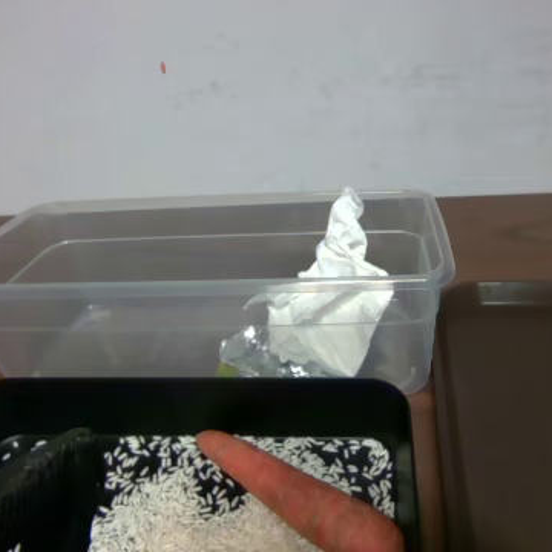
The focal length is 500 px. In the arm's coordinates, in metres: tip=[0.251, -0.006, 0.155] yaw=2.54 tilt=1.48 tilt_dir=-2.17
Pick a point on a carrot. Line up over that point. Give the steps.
Carrot: pixel (325, 514)
Going straight down, the gripper lands: below the picture
Error right in the picture ≈ -0.011 m
Error up in the picture ≈ 0.078 m
Picture right, in the arm's axes = (cos(yaw), sin(yaw)) = (cos(2.54), sin(2.54)) = (-0.824, 0.566)
Picture up, in the arm's axes = (-sin(yaw), cos(yaw)) = (-0.566, -0.824)
Move = error right · picture right + error up · picture up = -0.011 · (-0.824, 0.566) + 0.078 · (-0.566, -0.824) = (-0.035, -0.070) m
Target = tip + move = (0.251, -0.006) + (-0.035, -0.070) = (0.216, -0.076) m
Length of the move = √((-0.035)² + (-0.070)²) = 0.078 m
Already lined up (within 0.02 m)? 0.078 ≥ 0.02, so no
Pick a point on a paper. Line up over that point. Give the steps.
Paper: pixel (322, 322)
Going straight down, the gripper lands: below the picture
Error right in the picture ≈ -0.015 m
Error up in the picture ≈ 0.177 m
Picture right, in the arm's axes = (cos(yaw), sin(yaw)) = (cos(2.54), sin(2.54)) = (-0.824, 0.566)
Picture up, in the arm's axes = (-sin(yaw), cos(yaw)) = (-0.566, -0.824)
Move = error right · picture right + error up · picture up = -0.015 · (-0.824, 0.566) + 0.177 · (-0.566, -0.824) = (-0.088, -0.154) m
Target = tip + move = (0.251, -0.006) + (-0.088, -0.154) = (0.163, -0.160) m
Length of the move = √((-0.088)² + (-0.154)²) = 0.177 m
Already lined up (within 0.02 m)? 0.177 ≥ 0.02, so no
